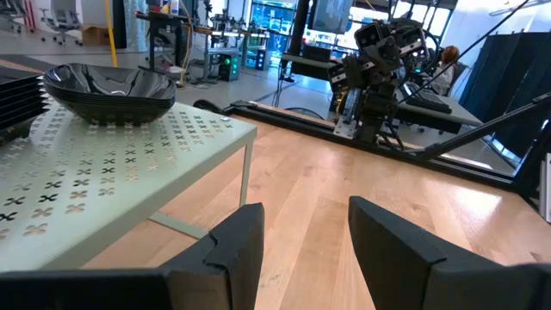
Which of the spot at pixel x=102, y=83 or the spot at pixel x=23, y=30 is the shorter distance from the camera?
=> spot at pixel x=102, y=83
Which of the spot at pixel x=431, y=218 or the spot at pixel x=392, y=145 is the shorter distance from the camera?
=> spot at pixel x=431, y=218
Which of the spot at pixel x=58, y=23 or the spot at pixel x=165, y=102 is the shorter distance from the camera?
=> spot at pixel x=165, y=102
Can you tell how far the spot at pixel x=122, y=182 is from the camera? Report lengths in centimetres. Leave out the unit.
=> 14
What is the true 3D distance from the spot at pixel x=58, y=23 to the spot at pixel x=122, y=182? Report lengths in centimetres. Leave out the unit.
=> 706
